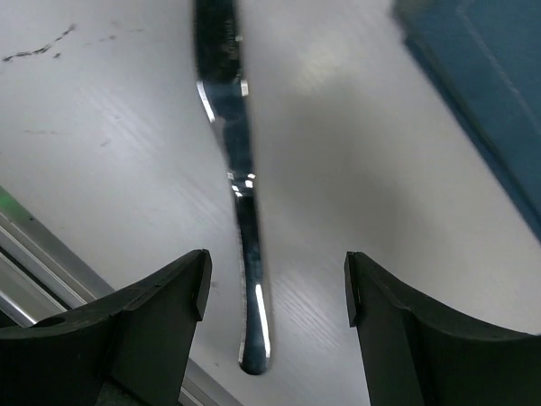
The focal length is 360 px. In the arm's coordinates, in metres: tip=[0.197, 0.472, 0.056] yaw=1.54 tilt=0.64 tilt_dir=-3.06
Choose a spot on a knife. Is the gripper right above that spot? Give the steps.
Knife: pixel (223, 86)
Where the gripper would land: (284, 237)
Error right in the picture: about -0.027 m
Error up in the picture: about 0.072 m
Picture right, in the arm's axes = (cos(yaw), sin(yaw)) = (cos(1.54), sin(1.54)) = (0.031, 1.000)
Picture up, in the arm's axes = (-sin(yaw), cos(yaw)) = (-1.000, 0.031)
Move = error right * picture right + error up * picture up = -0.027 * (0.031, 1.000) + 0.072 * (-1.000, 0.031) = (-0.073, -0.025) m
Target = tip + move = (0.197, 0.472) + (-0.073, -0.025) = (0.124, 0.447) m
Distance to move = sqrt((-0.073)^2 + (-0.025)^2) = 0.077 m
Lined up (within 0.02 m)? 0.077 >= 0.02, so no
